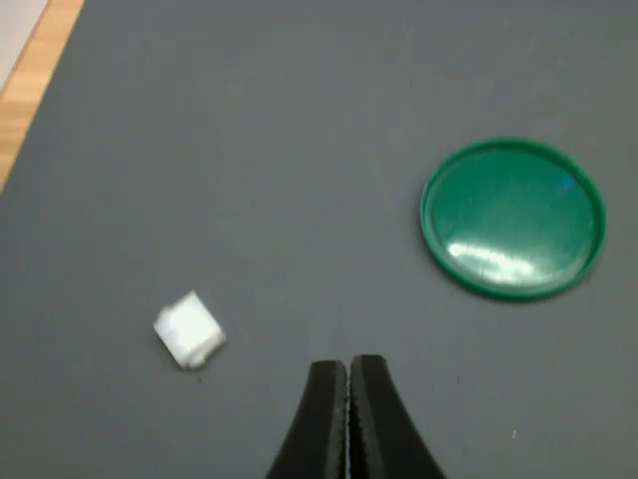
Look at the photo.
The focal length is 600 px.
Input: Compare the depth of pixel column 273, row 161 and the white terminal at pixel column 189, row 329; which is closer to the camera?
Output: the white terminal at pixel column 189, row 329
